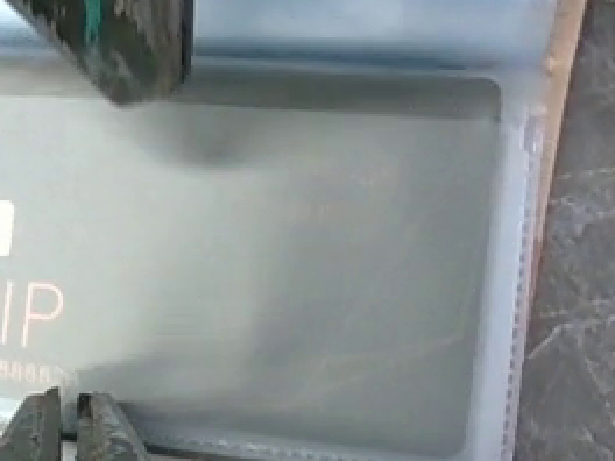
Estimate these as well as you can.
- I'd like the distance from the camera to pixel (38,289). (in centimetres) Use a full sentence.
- From where the picture was taken, pixel (38,289) is about 14.9 cm away.
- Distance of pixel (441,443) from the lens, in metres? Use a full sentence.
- From where the picture was taken, pixel (441,443) is about 0.144 m away.
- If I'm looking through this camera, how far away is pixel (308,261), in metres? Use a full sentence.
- The range from the camera to pixel (308,261) is 0.147 m.
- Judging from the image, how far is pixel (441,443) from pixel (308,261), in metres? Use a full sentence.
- The estimated distance from pixel (308,261) to pixel (441,443) is 0.031 m.
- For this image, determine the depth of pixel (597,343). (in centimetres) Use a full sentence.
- Along the camera's viewing axis, pixel (597,343) is 16.4 cm out.
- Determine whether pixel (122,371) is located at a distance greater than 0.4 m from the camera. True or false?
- False.
